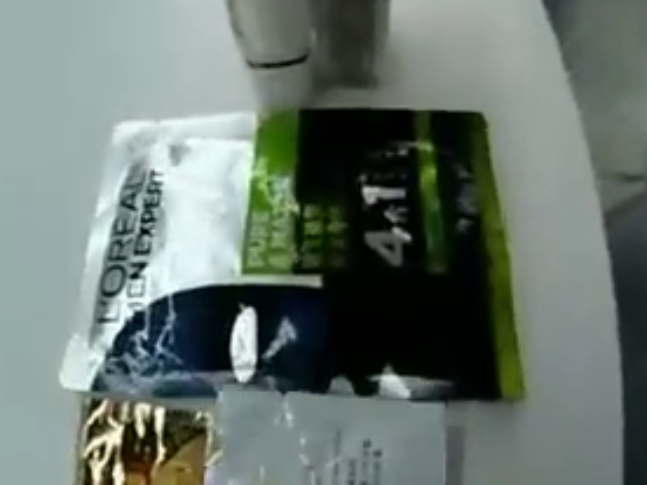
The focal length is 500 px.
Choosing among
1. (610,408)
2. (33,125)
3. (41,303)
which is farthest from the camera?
(33,125)

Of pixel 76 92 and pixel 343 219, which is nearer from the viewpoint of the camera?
pixel 343 219

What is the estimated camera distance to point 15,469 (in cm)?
14.3

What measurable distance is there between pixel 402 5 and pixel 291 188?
0.425ft

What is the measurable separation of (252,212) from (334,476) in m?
0.100

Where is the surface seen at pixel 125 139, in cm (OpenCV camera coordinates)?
(-8.7, -4.7, 20.5)

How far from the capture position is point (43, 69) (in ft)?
0.769

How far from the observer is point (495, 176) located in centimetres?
19.0

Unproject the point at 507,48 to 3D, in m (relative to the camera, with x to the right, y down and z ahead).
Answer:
(0.092, -0.099, 0.225)

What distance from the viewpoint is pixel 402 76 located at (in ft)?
0.705

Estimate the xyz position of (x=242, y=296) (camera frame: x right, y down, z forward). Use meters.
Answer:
(-0.028, 0.018, 0.168)

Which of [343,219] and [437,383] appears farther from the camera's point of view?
[343,219]

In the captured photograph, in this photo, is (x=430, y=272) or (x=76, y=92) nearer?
(x=430, y=272)

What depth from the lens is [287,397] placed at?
134mm

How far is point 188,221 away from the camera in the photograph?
7.18 inches

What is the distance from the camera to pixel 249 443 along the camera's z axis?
12.8 centimetres

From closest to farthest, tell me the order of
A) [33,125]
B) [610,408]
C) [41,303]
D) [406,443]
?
[406,443] < [610,408] < [41,303] < [33,125]

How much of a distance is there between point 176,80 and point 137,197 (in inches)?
2.62

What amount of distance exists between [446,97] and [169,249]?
0.133 metres

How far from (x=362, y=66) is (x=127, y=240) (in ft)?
0.383

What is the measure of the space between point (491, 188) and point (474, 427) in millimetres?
90

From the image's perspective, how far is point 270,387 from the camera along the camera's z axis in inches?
6.04

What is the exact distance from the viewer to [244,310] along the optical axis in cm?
16.5
